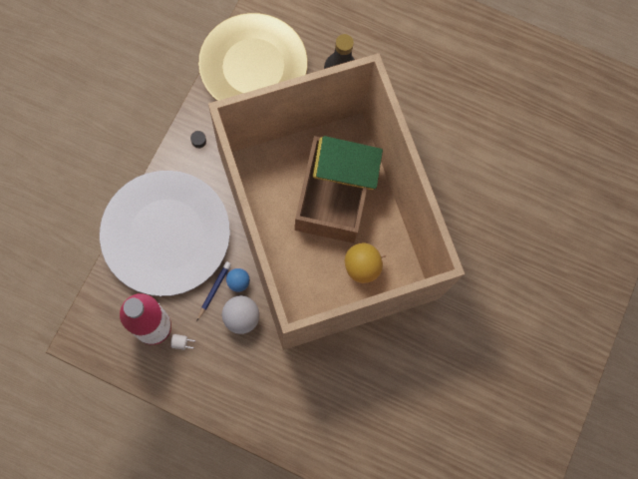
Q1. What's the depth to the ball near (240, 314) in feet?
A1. Somewhere near 4.6 ft.

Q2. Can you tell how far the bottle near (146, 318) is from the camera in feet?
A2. I'd estimate 4.3 ft.

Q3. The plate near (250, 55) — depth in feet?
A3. Approximately 5.2 ft.

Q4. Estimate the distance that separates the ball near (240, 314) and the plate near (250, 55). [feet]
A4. About 1.7 ft.

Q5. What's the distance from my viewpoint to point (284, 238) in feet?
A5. I'd estimate 5.0 ft.

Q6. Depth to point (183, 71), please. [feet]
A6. Maybe 7.8 ft.

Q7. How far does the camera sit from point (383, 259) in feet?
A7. Estimated at 5.0 ft.

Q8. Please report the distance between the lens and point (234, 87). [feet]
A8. About 5.2 ft from the camera.

